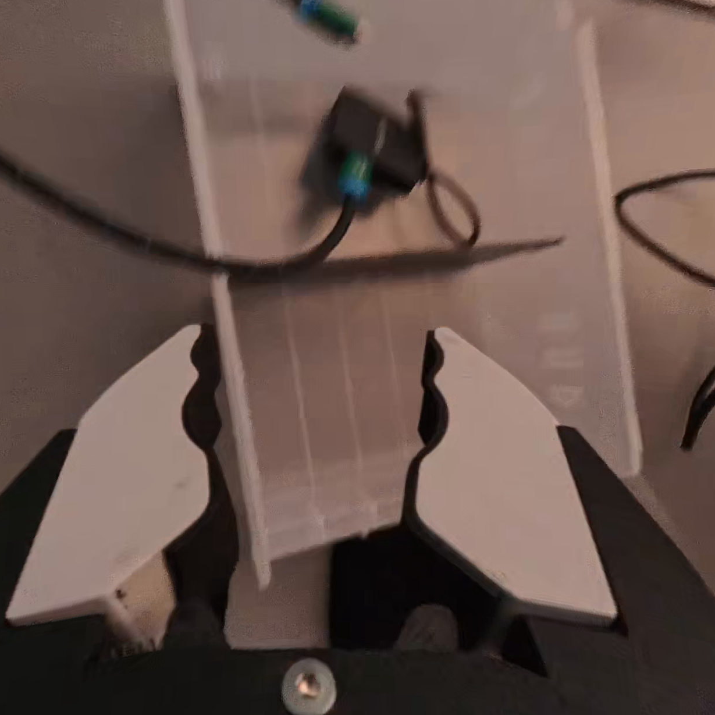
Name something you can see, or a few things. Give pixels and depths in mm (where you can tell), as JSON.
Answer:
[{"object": "green-tipped black braided hdmi cable", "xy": [7, 166]}, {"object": "clear plastic bin", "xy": [551, 141]}, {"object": "pale desk", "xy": [38, 348], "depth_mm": 242}, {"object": "small black switch box", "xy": [376, 141], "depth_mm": 288}]

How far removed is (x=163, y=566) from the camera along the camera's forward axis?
64 mm

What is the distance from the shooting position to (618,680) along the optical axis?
56 millimetres

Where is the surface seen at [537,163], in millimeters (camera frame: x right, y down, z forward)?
(107, -118, 296)

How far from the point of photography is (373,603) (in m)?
0.298

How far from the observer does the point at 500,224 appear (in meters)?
0.348

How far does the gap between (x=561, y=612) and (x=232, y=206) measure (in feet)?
0.902

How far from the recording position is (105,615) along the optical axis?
5.8 centimetres

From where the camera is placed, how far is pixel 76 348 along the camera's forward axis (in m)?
0.249

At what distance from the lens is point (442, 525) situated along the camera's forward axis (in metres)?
0.073

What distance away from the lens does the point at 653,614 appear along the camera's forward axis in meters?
0.063

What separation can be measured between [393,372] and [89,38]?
267 mm

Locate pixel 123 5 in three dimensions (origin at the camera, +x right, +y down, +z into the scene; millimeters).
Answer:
(-136, -203, 261)

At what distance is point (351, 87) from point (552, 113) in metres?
0.128
